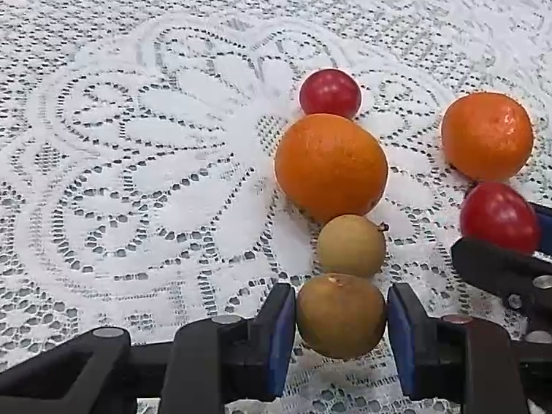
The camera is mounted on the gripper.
Can I get the width of the orange at pixel (x=330, y=166)? Tell me briefly.
Just about 4.5 centimeters.
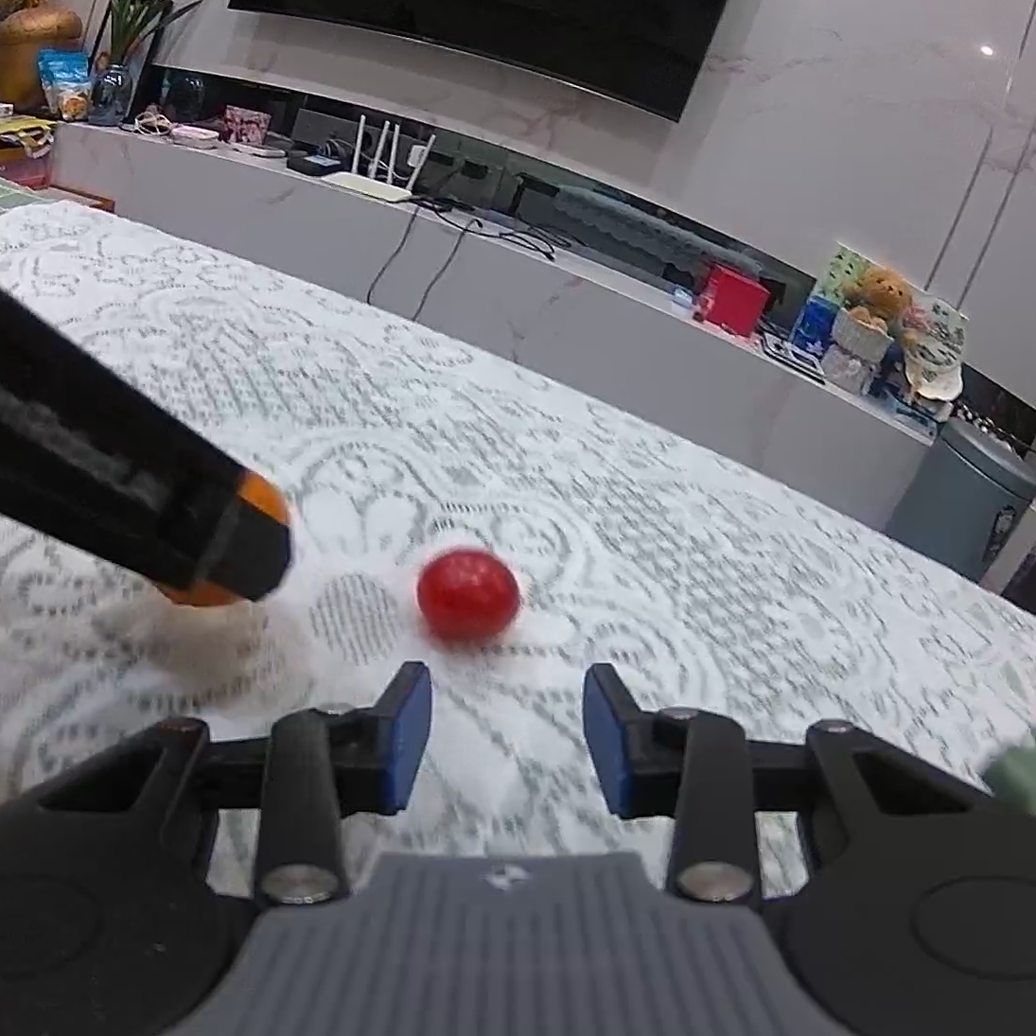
Can I get the width of the red cherry tomato? Tell me briefly.
Just about 3.0 centimeters.
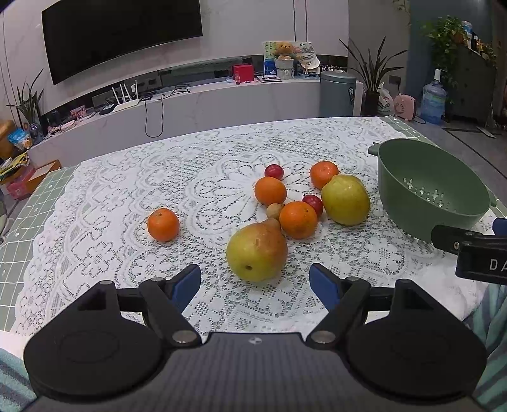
Can I get the width of the pear at pixel (x=256, y=254)? Tell me briefly.
Just about 6.2 centimeters.
